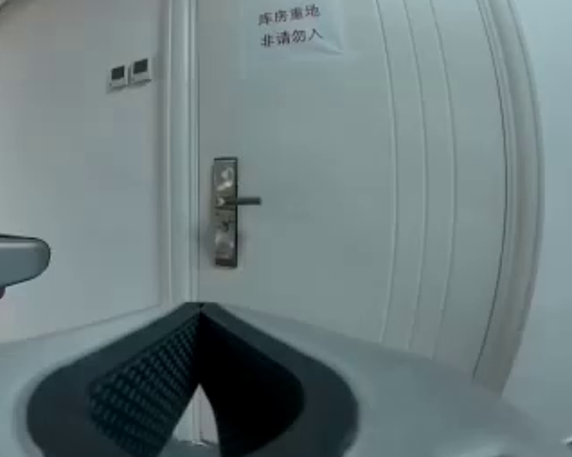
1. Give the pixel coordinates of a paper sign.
x=285, y=29
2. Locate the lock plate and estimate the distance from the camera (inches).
x=223, y=209, 30.7 inches
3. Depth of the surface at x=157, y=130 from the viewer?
29.8 inches.
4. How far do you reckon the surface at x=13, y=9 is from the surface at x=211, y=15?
57.9 inches.
